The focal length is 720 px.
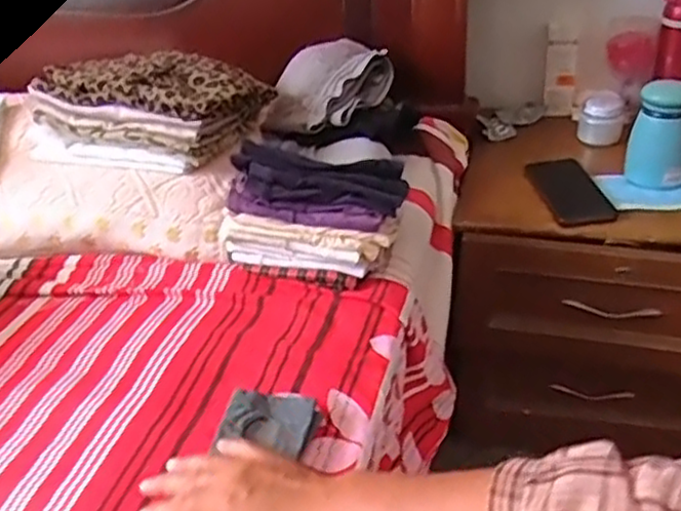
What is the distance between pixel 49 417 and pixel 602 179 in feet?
2.504

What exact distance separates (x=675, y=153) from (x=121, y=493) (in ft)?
2.611

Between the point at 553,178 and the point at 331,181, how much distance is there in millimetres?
388

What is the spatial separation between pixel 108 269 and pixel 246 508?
0.455m

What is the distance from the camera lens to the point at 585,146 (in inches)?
44.02

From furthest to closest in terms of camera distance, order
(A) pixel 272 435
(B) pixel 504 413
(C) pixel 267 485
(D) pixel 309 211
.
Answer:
(B) pixel 504 413, (D) pixel 309 211, (A) pixel 272 435, (C) pixel 267 485

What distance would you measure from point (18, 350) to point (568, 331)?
0.678m

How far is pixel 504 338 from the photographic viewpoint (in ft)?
3.291

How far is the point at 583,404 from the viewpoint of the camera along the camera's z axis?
42.45 inches

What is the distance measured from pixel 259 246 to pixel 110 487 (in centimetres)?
31.4

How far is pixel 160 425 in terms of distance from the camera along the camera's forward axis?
0.646 meters

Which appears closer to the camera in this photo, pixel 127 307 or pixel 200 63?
pixel 127 307

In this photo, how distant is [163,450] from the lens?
623mm

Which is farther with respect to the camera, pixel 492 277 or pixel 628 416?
pixel 628 416

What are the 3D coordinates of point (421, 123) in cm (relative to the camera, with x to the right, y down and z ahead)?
(11.9, -19.5, 106.1)

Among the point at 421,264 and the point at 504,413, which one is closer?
the point at 421,264

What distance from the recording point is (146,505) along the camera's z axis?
56.6 cm

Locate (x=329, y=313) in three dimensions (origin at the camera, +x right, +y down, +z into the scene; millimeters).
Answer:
(-12, 62, 772)

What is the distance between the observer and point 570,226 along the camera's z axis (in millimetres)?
916

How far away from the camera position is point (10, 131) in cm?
106.3

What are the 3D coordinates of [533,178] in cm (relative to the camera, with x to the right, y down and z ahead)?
(28.0, -11.2, 104.1)

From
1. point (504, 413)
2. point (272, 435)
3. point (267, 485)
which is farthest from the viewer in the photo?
point (504, 413)

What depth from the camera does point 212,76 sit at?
0.931 m
